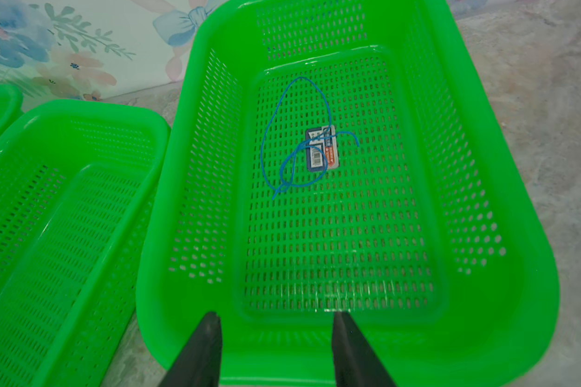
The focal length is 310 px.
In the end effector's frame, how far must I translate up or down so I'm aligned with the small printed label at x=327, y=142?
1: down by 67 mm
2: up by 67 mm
1
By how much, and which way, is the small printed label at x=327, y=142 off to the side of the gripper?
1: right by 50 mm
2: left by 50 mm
1
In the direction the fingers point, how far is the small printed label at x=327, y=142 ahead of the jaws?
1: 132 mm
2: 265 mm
2
